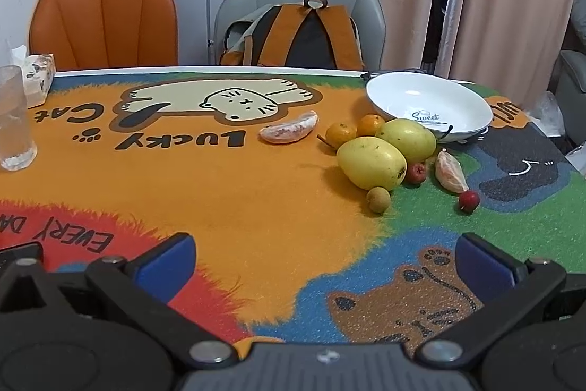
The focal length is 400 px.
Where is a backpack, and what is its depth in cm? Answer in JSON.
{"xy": [291, 35], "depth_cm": 96.5}
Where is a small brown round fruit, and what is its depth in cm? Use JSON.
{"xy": [379, 196], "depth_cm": 41.5}
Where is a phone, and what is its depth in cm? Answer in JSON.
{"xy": [31, 248], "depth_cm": 29.8}
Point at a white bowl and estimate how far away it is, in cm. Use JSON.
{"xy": [441, 105], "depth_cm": 64.9}
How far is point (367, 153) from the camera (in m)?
0.430
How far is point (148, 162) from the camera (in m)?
0.460
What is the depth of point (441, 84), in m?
0.670
